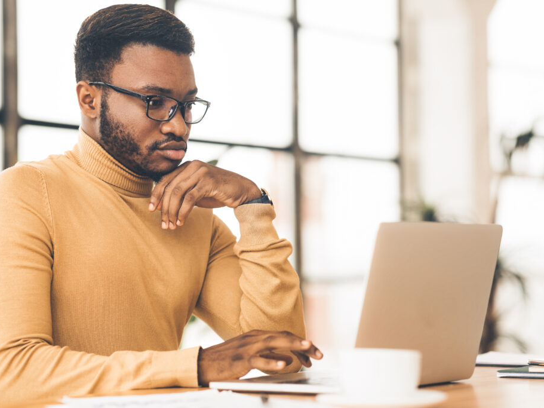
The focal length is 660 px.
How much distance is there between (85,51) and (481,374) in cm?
120

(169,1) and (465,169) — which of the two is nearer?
(169,1)

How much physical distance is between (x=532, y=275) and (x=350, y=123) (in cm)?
192

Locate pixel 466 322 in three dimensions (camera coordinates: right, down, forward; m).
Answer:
(0.35, 0.21, 1.19)

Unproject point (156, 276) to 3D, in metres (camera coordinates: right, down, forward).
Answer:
(-0.28, 0.18, 1.61)

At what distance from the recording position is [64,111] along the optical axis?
10.8 feet

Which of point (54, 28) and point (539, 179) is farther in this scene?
point (539, 179)

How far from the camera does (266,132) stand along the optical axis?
417 centimetres

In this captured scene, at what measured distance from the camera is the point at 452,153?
16.1 ft

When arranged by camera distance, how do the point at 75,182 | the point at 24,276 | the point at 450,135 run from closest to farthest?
the point at 24,276
the point at 75,182
the point at 450,135

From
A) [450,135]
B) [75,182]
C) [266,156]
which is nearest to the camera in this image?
[75,182]

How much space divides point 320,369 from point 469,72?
13.5 ft

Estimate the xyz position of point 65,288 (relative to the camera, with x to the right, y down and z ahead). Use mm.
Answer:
(-450, 184, 1433)

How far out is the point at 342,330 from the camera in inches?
181

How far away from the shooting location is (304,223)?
171 inches

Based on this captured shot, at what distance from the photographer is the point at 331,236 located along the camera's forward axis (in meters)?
4.48

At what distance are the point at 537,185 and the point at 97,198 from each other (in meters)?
4.74

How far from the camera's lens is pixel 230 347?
3.79 feet

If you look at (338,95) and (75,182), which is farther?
(338,95)

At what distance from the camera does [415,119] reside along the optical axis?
5.03 meters

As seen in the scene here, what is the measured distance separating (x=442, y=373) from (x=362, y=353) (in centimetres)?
49

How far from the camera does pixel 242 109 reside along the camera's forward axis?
4.05 m

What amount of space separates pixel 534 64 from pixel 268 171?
9.64ft
